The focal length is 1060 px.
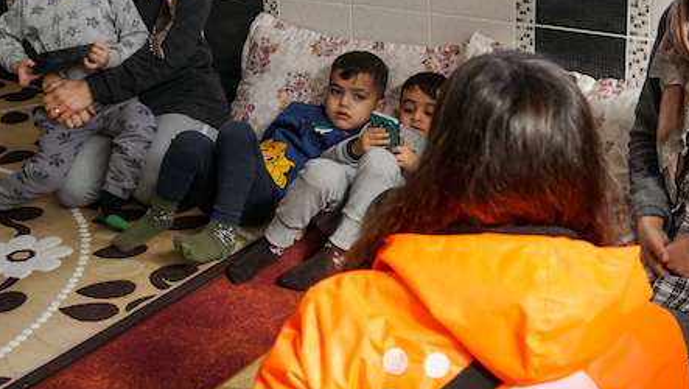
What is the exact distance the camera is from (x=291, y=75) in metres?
3.04

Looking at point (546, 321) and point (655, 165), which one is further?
point (655, 165)

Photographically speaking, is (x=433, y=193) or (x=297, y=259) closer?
(x=433, y=193)

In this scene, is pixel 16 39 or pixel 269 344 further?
pixel 16 39

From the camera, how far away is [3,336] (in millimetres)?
2324

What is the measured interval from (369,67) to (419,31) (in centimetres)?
27

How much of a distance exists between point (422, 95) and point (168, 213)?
0.69m

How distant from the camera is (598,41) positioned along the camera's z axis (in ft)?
8.60

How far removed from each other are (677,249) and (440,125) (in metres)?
1.06

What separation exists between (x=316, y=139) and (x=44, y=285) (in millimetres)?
740

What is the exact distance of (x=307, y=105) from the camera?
2.89 m

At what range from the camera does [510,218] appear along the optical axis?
40.4 inches

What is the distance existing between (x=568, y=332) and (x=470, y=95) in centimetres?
25

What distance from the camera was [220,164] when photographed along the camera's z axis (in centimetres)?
261

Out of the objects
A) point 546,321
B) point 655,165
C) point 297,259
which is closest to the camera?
point 546,321

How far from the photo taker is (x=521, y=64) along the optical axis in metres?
1.03

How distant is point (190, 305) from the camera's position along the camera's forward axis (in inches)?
94.9

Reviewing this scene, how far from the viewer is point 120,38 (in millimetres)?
2809

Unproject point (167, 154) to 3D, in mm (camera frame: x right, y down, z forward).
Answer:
(-430, -98, 2653)

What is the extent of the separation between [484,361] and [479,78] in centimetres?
27

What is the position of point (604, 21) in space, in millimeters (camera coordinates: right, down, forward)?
(648, -433, 2591)

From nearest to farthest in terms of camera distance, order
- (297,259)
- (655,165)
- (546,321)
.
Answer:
(546,321) < (655,165) < (297,259)

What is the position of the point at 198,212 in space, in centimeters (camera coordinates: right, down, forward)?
(-38, 5, 286)
